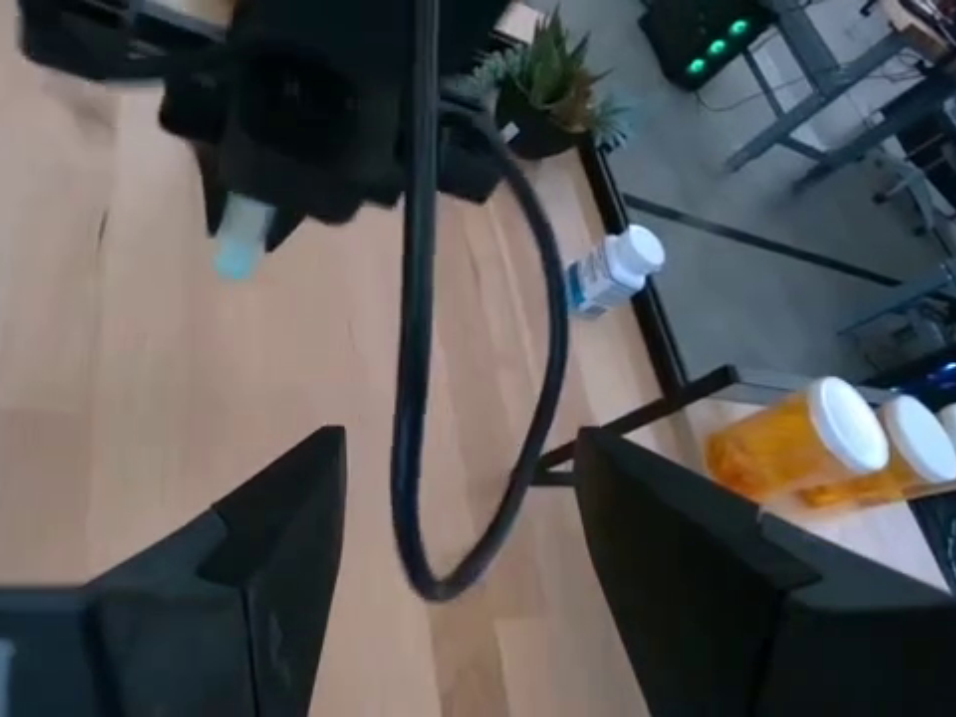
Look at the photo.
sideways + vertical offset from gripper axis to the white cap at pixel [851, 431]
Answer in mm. Shift 198 mm to the right and 79 mm down.
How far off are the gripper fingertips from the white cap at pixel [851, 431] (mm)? It measures 271 mm.
